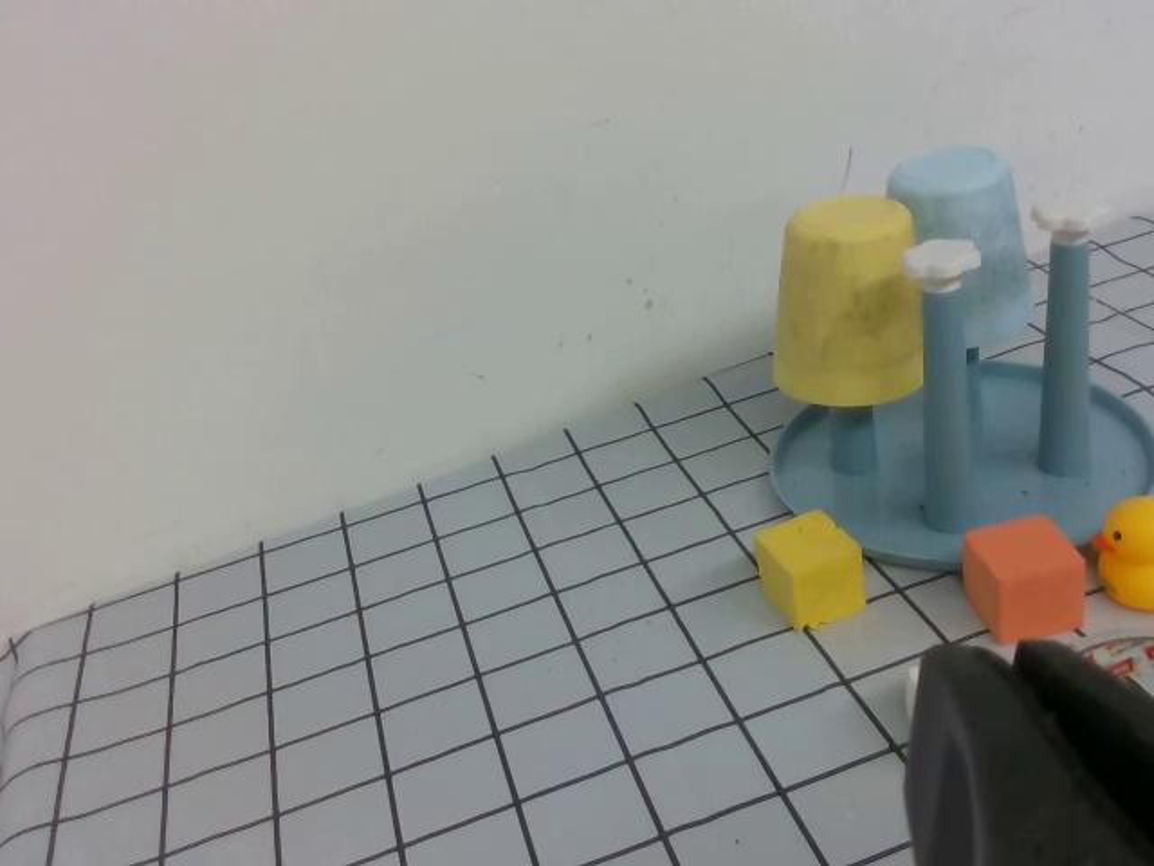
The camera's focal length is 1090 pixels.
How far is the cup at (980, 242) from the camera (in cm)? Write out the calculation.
Actual size ≈ 9.8 cm
Edges: (934, 152), (1023, 323)
Size in pixels = √((1023 - 934)² + (323 - 152)²) = 193 px
Distance from the camera = focal length · actual size / size in pixels = 1090 · 9.8 / 193 = 55.3 cm
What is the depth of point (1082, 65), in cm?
71.3
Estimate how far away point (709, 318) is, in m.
0.69
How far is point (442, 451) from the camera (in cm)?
65.6
